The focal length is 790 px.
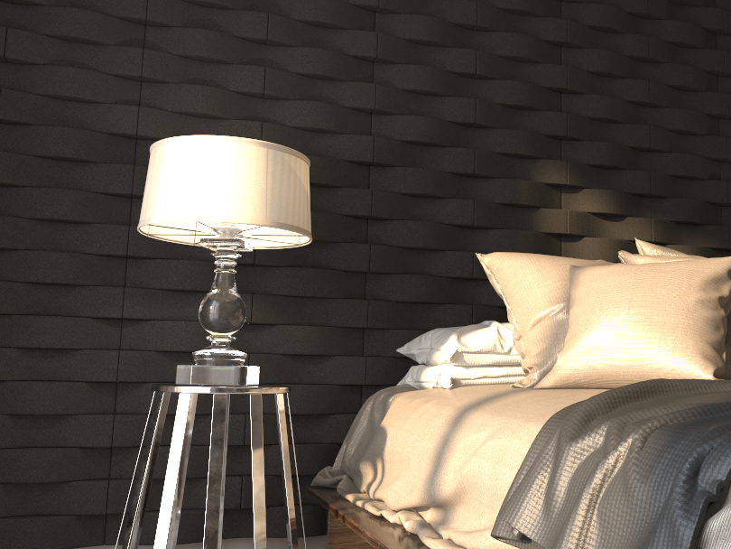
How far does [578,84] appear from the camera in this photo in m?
3.16

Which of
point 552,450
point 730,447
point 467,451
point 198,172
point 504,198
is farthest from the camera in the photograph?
point 504,198

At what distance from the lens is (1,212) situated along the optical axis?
2.60m

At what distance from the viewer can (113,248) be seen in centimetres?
264

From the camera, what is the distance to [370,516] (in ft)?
7.13

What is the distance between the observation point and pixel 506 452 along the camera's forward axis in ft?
5.31

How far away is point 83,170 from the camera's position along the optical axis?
8.73 feet

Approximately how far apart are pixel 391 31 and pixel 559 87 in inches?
28.2

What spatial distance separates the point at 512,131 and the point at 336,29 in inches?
30.3

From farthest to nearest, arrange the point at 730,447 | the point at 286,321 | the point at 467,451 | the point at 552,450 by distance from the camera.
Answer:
the point at 286,321
the point at 467,451
the point at 552,450
the point at 730,447

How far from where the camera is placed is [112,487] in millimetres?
2561

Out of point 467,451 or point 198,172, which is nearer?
point 467,451

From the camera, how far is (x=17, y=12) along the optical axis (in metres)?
2.67

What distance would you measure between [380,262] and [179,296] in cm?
69

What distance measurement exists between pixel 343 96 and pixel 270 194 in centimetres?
94

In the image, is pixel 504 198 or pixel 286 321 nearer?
pixel 286 321

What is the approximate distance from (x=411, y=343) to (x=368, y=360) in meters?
0.17

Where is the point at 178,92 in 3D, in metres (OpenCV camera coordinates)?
(-0.62, -0.61, 2.74)

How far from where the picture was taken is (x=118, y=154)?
8.85 feet

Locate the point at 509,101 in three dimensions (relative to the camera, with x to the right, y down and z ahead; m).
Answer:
(0.57, -0.68, 3.06)

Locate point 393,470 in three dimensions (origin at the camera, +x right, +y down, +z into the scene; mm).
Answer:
(78, 546, 2232)

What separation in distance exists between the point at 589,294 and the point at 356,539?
3.29 ft

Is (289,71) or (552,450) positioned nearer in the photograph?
(552,450)
